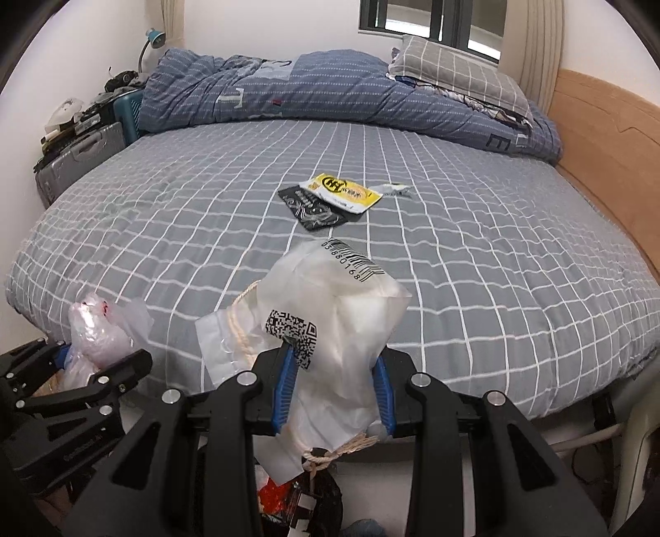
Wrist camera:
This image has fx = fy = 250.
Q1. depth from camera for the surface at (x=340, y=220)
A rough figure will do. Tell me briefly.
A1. 353 millimeters or so.

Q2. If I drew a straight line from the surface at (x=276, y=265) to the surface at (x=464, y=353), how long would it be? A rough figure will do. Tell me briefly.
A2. Approximately 193 millimeters.

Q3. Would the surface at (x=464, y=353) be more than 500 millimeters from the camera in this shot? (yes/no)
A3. no

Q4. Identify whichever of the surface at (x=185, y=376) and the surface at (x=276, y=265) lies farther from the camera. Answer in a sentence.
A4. I think the surface at (x=185, y=376).

